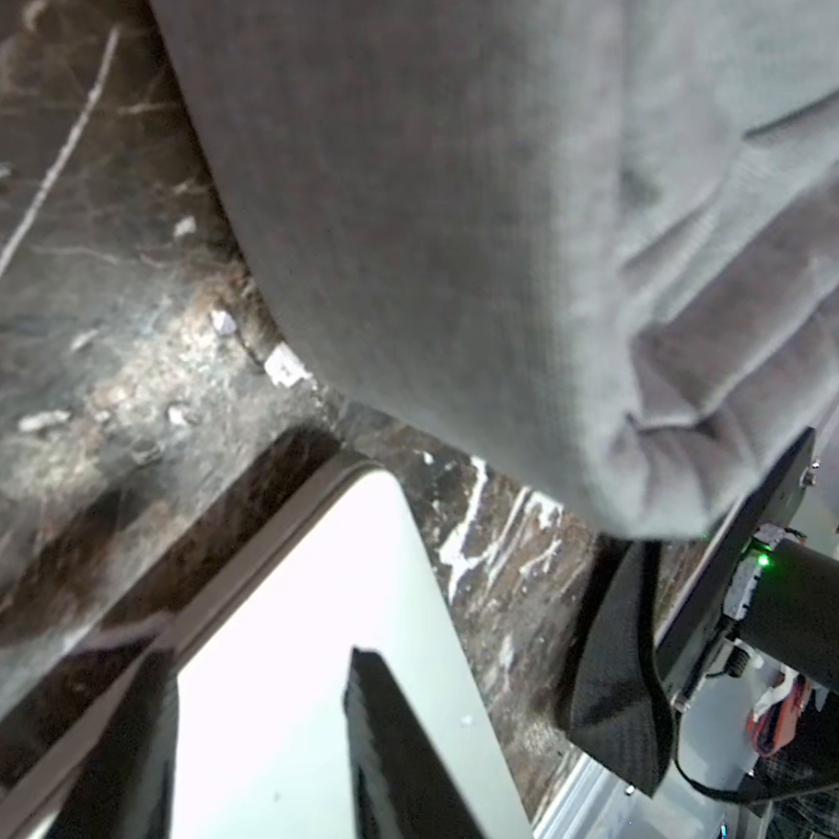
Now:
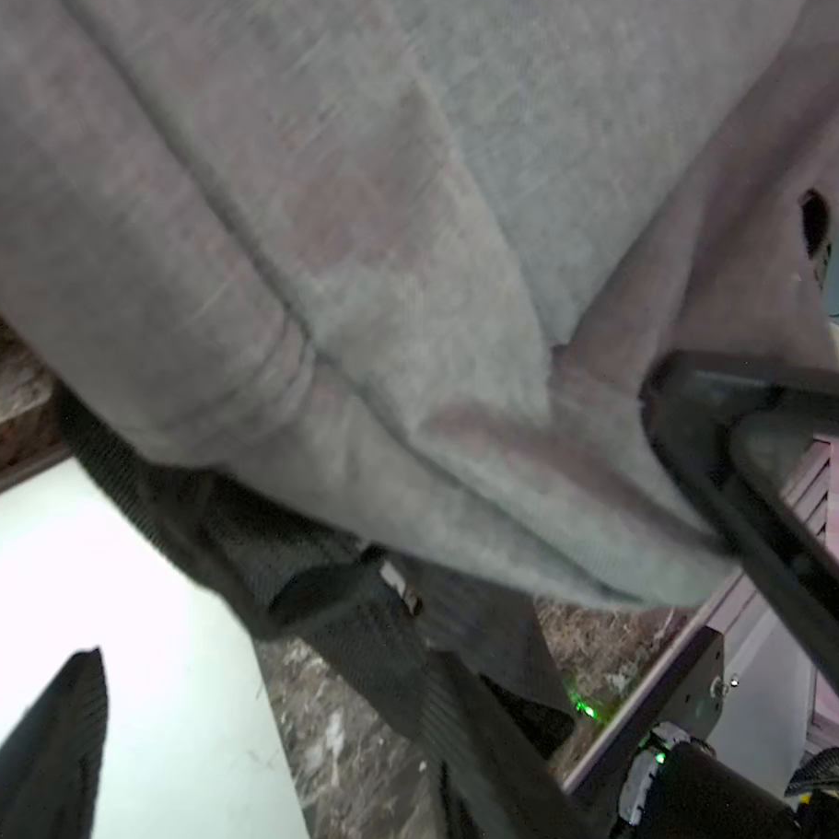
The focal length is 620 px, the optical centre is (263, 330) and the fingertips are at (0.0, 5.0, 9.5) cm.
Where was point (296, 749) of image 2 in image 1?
[476, 679]
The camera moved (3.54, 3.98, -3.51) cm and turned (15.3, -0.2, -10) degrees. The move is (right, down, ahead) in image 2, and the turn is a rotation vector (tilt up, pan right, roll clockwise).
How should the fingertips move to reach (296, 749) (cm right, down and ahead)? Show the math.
Same point in image 1: (476, 679)
Lens distortion: small
Without the rotation = (476, 679) rotated by (-15.3, 0.2, 10) degrees = (433, 987)
Disparity in y = 987 - 749 = 238 px
Pixels from centre = 987 - 330 = 657 px
Depth = (focal length * move down - pixels from centre * move ahead) / disparity = (620 * 3.98 - 657 * (-3.51)) / 238 = (2467.6 - (-2306.07)) / 238 = 4773.67 / 238 = 20.1 cm
Right of the camera ~ 1.1 cm
Down from the camera ~ 12.7 cm
From the fingertips = (right, down, depth) - fingertips = (1.1, 12.7, 20.1) - (0.0, 5.0, 9.5) = (1.1, 7.7, 10.6) cm
Would closing now pinch that exact spot? no
